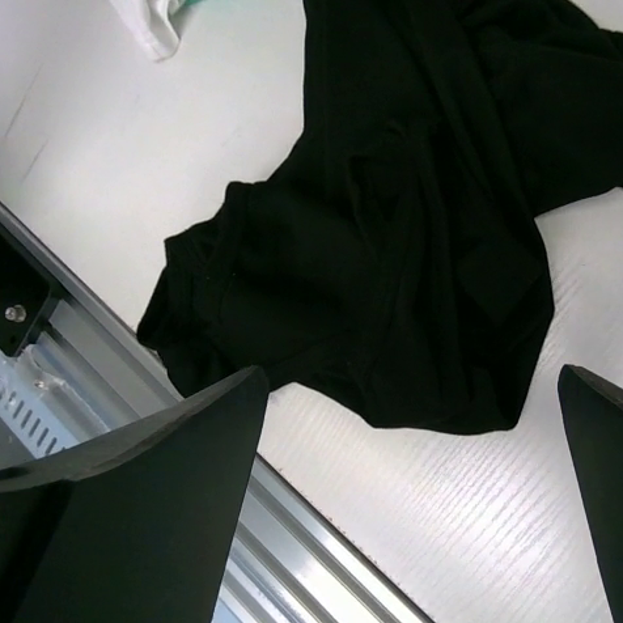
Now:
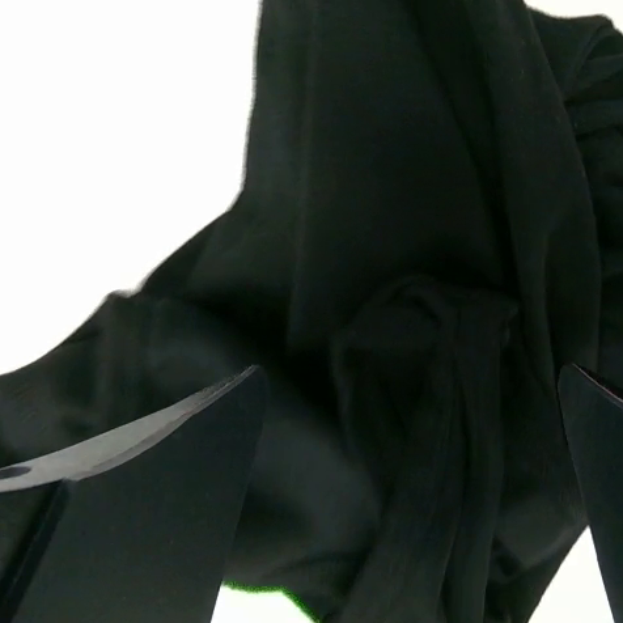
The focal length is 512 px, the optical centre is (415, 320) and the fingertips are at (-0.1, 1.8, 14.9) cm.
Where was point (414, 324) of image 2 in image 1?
[386, 139]
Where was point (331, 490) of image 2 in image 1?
[351, 262]
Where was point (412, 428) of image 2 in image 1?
[394, 214]
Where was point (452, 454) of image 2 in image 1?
[415, 211]
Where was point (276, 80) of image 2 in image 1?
[316, 51]
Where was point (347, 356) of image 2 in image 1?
[352, 168]
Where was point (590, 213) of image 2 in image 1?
[472, 57]
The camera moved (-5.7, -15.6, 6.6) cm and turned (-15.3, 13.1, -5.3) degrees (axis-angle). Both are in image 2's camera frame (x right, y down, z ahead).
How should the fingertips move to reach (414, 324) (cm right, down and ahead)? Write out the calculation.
Same point in image 1: (386, 139)
Lens distortion: small
Without the rotation = (386, 139) rotated by (15.3, -13.1, 5.3) degrees = (278, -56)
Shift in y = -56 - 324 = -380 px
Pixels from centre = -56 - 320 = -376 px
Depth = (focal length · move down - pixels from centre · move ahead) / shift = (512 · (-15.6) - (-376) · 6.6) / (-380) = (-7987.2 - (-2481.6)) / (-380) = -5505.6 / (-380) = 14.5 cm
Right of the camera = (x - centre x) · depth / focal length = (414 - 415) · 14.5 / 512 = 0.0 cm
Down from the camera = (y - centre y) · depth / focal length = (324 - 320) · 14.5 / 512 = 0.1 cm
From the fingertips = (right, down, depth) - fingertips = (0.0, 0.1, 14.5) - (-0.1, 1.8, 14.9) = (0.1, -1.7, -0.4) cm
Would closing now pinch that exact spot? maybe
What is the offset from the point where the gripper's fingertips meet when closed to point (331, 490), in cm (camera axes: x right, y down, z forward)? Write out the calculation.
Same point in image 1: (351, 262)
Lens distortion: small
Without the rotation = (351, 262) rotated by (15.3, -13.1, 5.3) degrees = (230, 95)
Shift in y = 95 - 490 = -395 px
Pixels from centre = 95 - 320 = -225 px
Depth = (focal length · move down - pixels from centre · move ahead) / shift = (512 · (-15.6) - (-225) · 6.6) / (-395) = (-7987.2 - (-1485)) / (-395) = -6502.2 / (-395) = 16.5 cm
Right of the camera = (x - centre x) · depth / focal length = (331 - 415) · 16.5 / 512 = -2.7 cm
Down from the camera = (y - centre y) · depth / focal length = (490 - 320) · 16.5 / 512 = 5.5 cm
From the fingertips = (right, down, depth) - fingertips = (-2.7, 5.5, 16.5) - (-0.1, 1.8, 14.9) = (-2.6, 3.7, 1.6) cm
Would closing now pinch that exact spot? no
